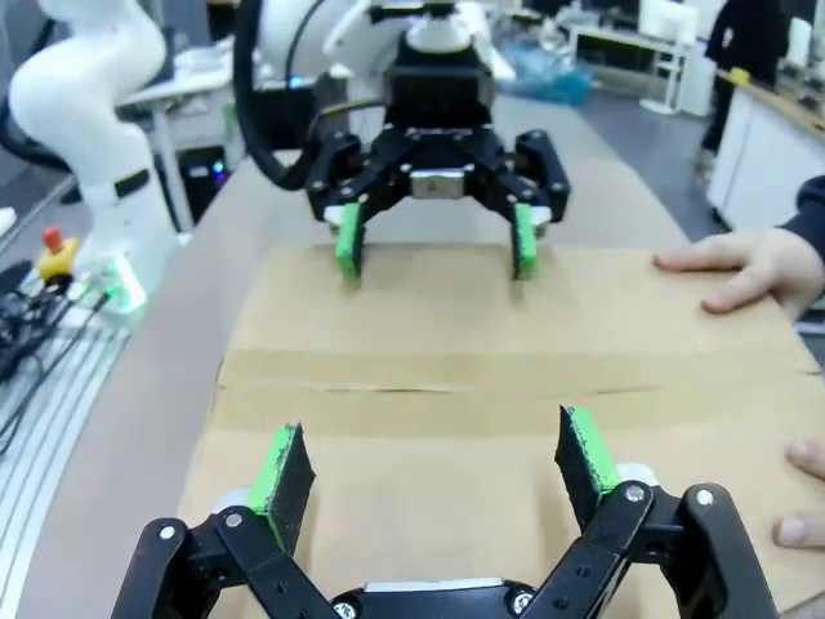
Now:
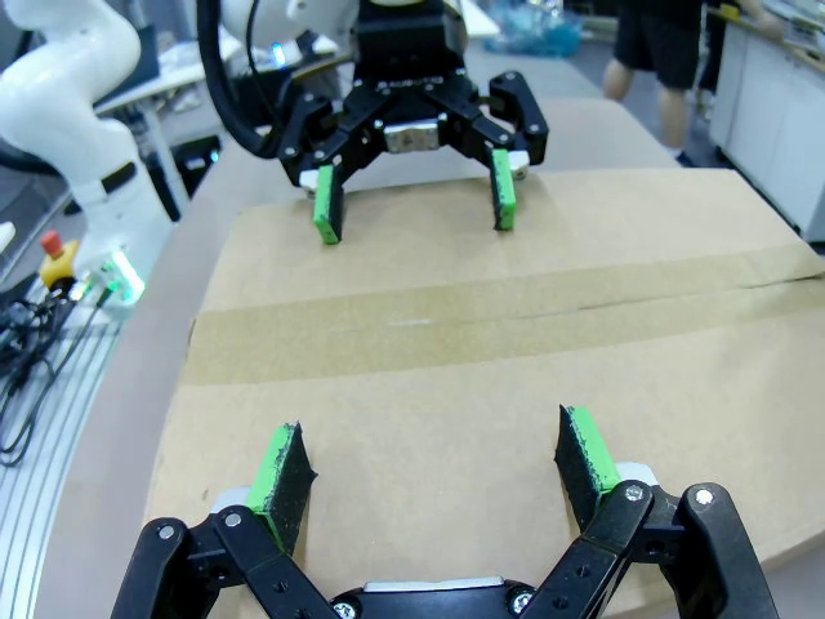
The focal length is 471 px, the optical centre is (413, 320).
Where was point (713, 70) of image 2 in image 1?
[717, 131]
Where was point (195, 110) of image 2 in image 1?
[202, 116]
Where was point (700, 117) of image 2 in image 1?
[699, 177]
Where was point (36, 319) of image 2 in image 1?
[30, 312]
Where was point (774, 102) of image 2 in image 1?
[774, 168]
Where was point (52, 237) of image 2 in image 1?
[53, 232]
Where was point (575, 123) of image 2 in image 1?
[585, 182]
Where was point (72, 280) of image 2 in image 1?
[71, 279]
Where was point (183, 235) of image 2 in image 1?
[193, 253]
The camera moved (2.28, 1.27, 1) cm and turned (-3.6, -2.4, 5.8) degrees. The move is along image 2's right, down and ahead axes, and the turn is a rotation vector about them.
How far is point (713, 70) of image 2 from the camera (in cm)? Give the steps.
Match in image 1: (717, 131)
Lens distortion: too large to triangulate
Depth ≈ 234.1 cm
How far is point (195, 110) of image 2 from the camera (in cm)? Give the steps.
Match in image 1: (202, 116)
Lens distortion: too large to triangulate
Depth ≈ 286.3 cm
